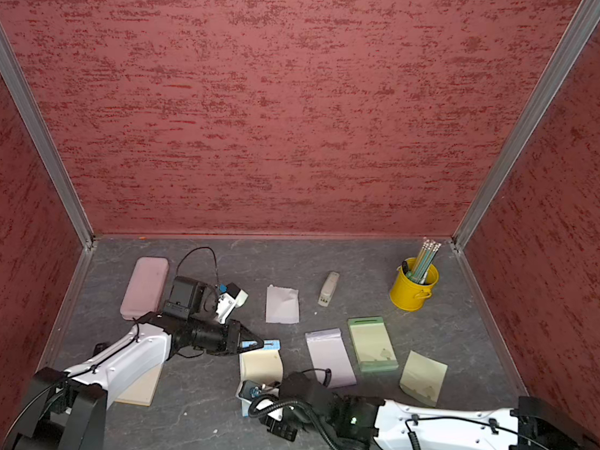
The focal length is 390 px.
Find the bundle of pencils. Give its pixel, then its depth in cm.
(428, 249), 97.9 cm
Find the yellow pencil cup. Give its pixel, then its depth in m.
(407, 294), 1.018 m
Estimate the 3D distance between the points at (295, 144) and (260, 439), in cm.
71.6
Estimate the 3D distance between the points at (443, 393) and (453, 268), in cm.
42.6
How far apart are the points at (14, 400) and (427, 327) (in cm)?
104.4
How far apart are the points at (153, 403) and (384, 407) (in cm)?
53.8
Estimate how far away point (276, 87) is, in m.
0.889
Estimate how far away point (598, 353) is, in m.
0.773
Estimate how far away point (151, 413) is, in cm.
89.0
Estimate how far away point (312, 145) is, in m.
1.006
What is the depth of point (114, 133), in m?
0.990
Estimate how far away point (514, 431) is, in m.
0.454
